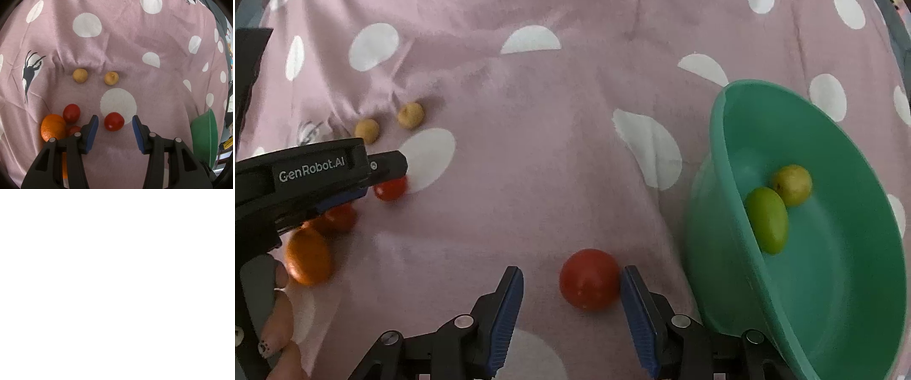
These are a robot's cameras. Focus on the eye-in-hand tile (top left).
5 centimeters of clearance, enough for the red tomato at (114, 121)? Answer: Yes.
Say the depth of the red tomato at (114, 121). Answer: 120 millimeters from the camera.
